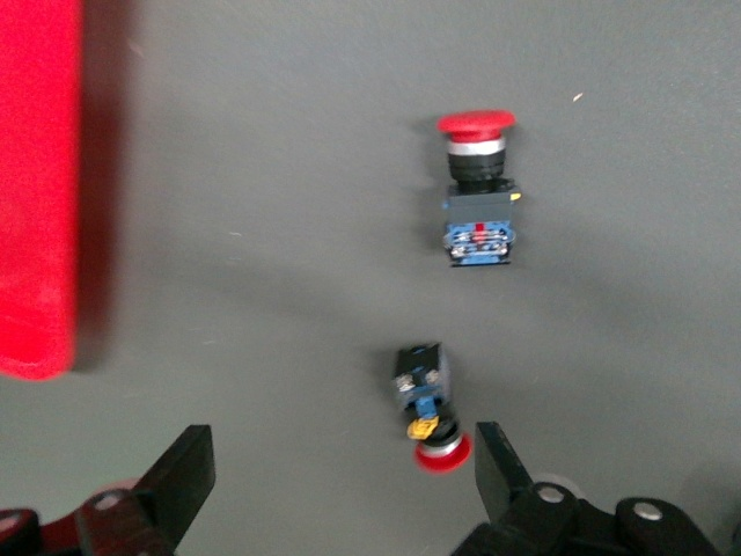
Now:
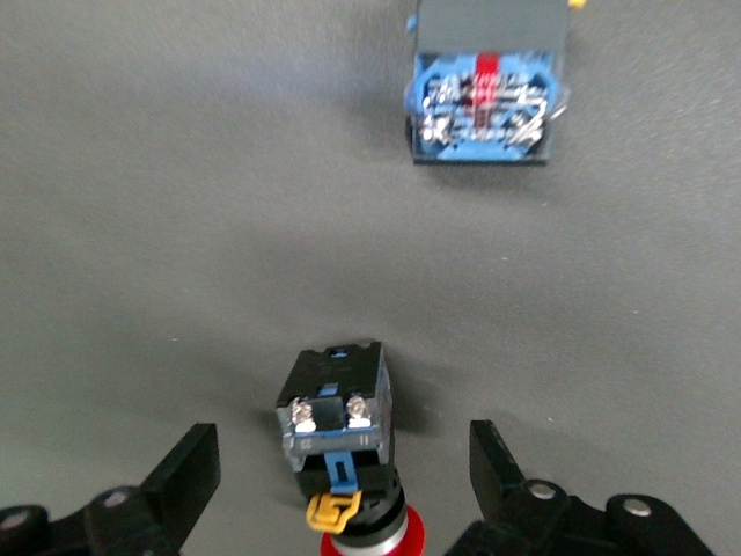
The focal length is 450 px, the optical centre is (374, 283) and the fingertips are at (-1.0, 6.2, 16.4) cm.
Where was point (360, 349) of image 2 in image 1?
[430, 347]
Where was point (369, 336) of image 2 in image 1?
[435, 339]
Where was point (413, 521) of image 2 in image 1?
[466, 435]
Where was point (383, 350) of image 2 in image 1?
[443, 345]
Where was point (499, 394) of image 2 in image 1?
[507, 366]
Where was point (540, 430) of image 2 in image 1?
[532, 384]
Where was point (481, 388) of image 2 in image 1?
[497, 363]
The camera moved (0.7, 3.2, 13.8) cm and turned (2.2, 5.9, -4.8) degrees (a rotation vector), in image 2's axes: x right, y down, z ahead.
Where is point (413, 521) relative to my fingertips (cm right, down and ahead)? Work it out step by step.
Match in image 1: (466, 435)
Lens distortion: small
Corrected for the turn = (466, 435) rotated by (-2.2, -5.9, 4.8) degrees = (406, 457)
Parallax in y = 457 - 521 = -64 px
Pixels from centre = 457 - 283 = 174 px
Depth = (focal length * move down - pixels from centre * move ahead) / parallax = (450 * 3.2 - 174 * 13.8) / (-64) = (1440 - 2401.2) / (-64) = -961.2 / (-64) = 15.0 cm
Right of the camera = (x - centre x) * depth / focal length = (413 - 374) * 15.0 / 450 = 1.3 cm
Down from the camera = (y - centre y) * depth / focal length = (521 - 283) * 15.0 / 450 = 7.9 cm
From the fingertips = (right, down, depth) - fingertips = (1.3, 7.9, 15.0) - (-1.0, 6.2, 16.4) = (2.3, 1.7, -1.4) cm
Between the fingers? maybe
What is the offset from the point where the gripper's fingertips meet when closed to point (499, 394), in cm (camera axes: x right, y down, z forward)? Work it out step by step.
Match in image 1: (507, 366)
Lens distortion: small
Corrected for the turn = (507, 366) rotated by (-2.2, -5.9, 4.8) degrees = (451, 391)
Parallax in x = 451 - 499 = -48 px
Pixels from centre = 451 - 374 = 77 px
Depth = (focal length * move right - pixels from centre * move ahead) / parallax = (450 * 0.7 - 77 * 13.8) / (-48) = (315 - 1062.6) / (-48) = -747.6 / (-48) = 15.6 cm
Right of the camera = (x - centre x) * depth / focal length = (499 - 374) * 15.6 / 450 = 4.3 cm
Down from the camera = (y - centre y) * depth / focal length = (394 - 283) * 15.6 / 450 = 3.8 cm
From the fingertips = (right, down, depth) - fingertips = (4.3, 3.8, 15.6) - (-1.0, 6.2, 16.4) = (5.3, -2.4, -0.8) cm
Between the fingers? no
